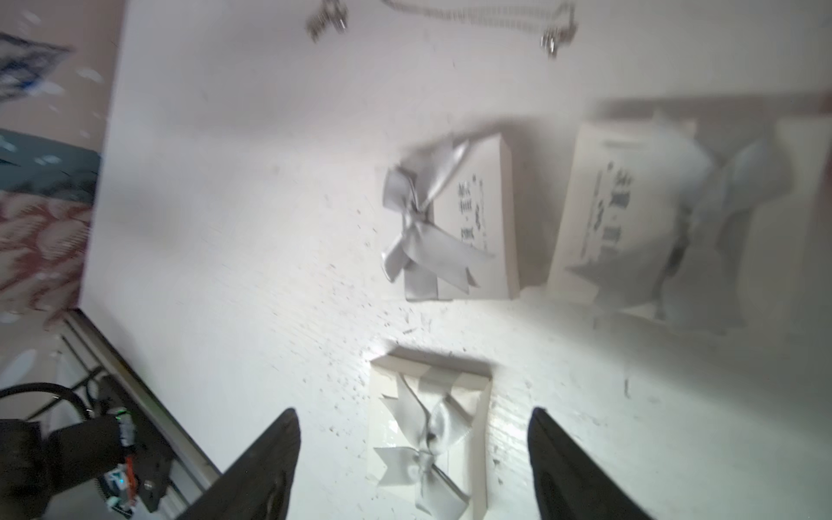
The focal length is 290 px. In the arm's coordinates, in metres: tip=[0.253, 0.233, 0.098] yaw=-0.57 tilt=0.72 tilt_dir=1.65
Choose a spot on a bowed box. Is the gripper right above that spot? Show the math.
Bowed box: pixel (431, 381)
Where the gripper would land: (485, 361)
Error right in the picture ≈ -0.027 m
Error up in the picture ≈ -0.010 m
Picture right, in the arm's axes = (cos(yaw), sin(yaw)) = (cos(-0.57), sin(-0.57)) = (0.842, -0.540)
Picture up, in the arm's axes = (-sin(yaw), cos(yaw)) = (0.540, 0.842)
Move = error right × picture right + error up × picture up = -0.027 × (0.842, -0.540) + (-0.010) × (0.540, 0.842) = (-0.028, 0.006) m
Target = tip + move = (0.253, 0.233) + (-0.028, 0.006) = (0.225, 0.239) m
Length of the move = √((-0.028)² + 0.006²) = 0.029 m
Lined up (within 0.02 m)? 0.029 ≥ 0.02, so no
